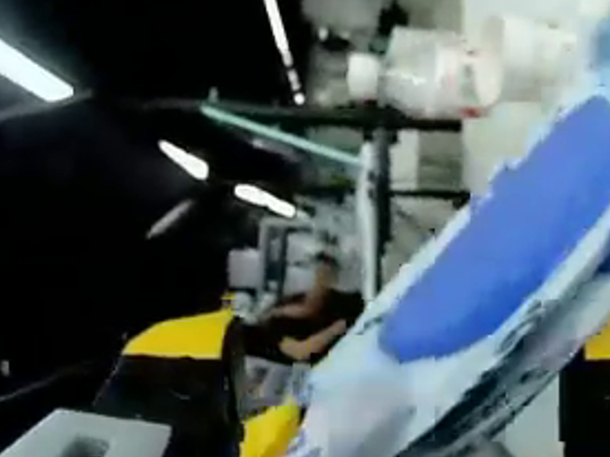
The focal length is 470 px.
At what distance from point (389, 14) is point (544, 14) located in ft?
14.700

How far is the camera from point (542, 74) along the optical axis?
0.255 meters

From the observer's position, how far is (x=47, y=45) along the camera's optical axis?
7.934ft

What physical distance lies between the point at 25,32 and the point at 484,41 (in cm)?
273.6

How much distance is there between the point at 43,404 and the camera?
9.011 ft

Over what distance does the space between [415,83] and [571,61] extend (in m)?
0.120

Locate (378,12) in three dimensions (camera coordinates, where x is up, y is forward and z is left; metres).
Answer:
(2.159, 4.311, -0.707)

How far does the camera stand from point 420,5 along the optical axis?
400.0 cm

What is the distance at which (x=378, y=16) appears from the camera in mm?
4347

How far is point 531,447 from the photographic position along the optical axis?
1.208 ft

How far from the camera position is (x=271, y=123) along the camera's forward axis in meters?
0.694

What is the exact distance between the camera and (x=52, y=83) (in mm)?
2158

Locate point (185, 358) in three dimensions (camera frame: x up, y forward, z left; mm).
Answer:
(-27, 92, 25)

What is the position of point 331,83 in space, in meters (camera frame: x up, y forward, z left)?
(1.592, 4.990, -0.280)

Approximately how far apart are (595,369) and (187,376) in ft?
0.249

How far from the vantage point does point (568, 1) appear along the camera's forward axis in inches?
12.01

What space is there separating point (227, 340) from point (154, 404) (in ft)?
0.098
